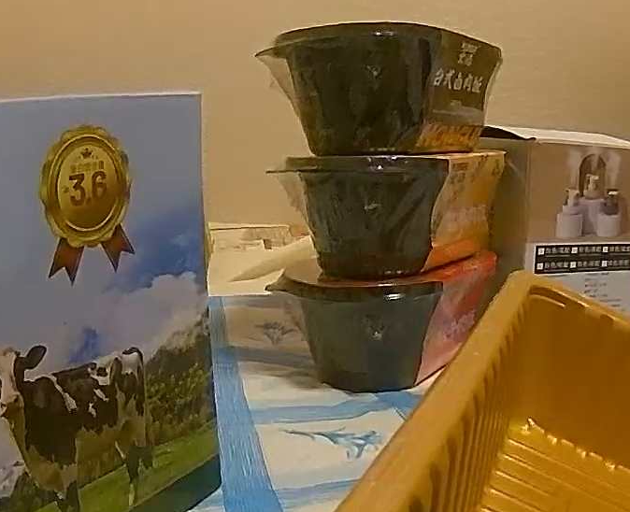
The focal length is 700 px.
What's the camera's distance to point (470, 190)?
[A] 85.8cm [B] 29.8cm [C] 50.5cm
C
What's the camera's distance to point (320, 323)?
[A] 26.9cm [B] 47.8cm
B
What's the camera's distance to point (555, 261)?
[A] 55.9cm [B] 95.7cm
A
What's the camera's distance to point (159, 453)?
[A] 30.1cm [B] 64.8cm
A
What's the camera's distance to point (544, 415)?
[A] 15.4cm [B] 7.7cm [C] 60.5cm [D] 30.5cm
D
